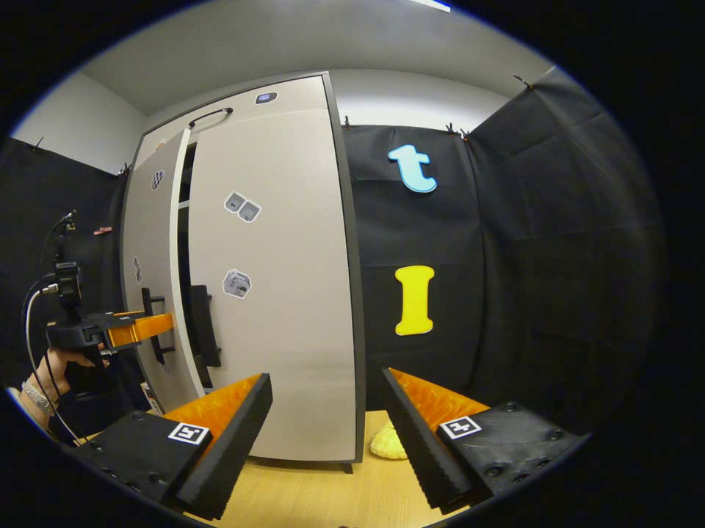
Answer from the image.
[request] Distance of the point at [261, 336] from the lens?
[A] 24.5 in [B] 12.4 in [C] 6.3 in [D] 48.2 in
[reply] B
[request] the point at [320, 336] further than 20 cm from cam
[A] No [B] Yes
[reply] B
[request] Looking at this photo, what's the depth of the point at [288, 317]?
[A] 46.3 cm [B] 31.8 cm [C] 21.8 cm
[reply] B
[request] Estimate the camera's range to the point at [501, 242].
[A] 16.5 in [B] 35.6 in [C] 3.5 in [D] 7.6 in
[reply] B
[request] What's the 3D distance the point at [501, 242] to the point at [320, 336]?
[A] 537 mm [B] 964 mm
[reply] B
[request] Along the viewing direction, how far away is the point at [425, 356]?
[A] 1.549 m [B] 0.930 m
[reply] B
